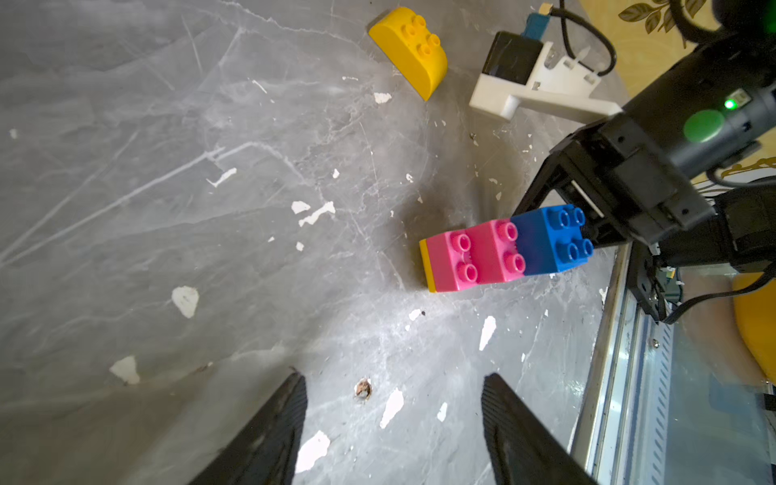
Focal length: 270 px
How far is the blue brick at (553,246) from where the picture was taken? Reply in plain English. In this image, the depth of the blue brick at (553,246) is roughly 0.134 m.
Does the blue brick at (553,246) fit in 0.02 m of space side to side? No
